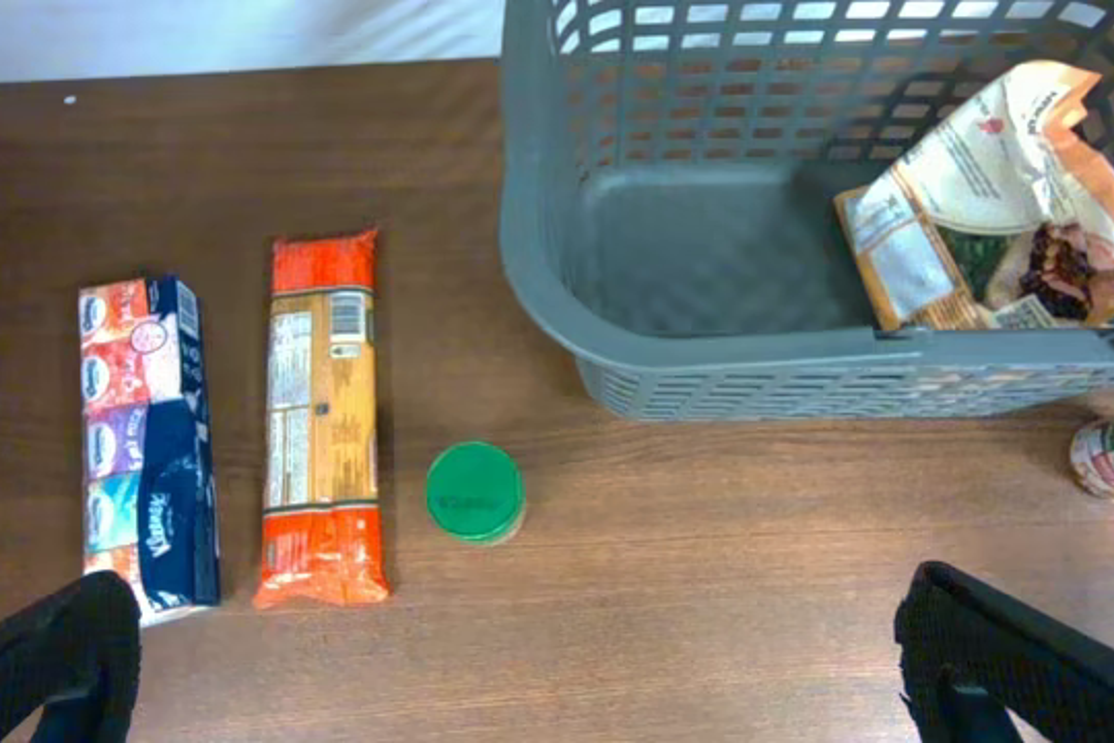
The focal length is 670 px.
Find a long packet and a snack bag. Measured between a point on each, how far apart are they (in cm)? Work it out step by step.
Long packet: pixel (322, 566), depth: about 48.8 cm
Snack bag: pixel (1005, 238), depth: about 44.6 cm
Difference across the image: about 52.7 cm
Depth difference = 48.8 - 44.6 = 4.2 cm
Straight-line distance = sqrt(difference across the image^2 + depth difference^2) = sqrt(52.7^2 + 4.2^2) = 52.9 cm
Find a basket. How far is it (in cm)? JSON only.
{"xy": [708, 112], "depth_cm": 52.4}
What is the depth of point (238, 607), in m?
0.505
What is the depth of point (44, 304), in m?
0.589
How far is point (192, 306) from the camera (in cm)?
56.3
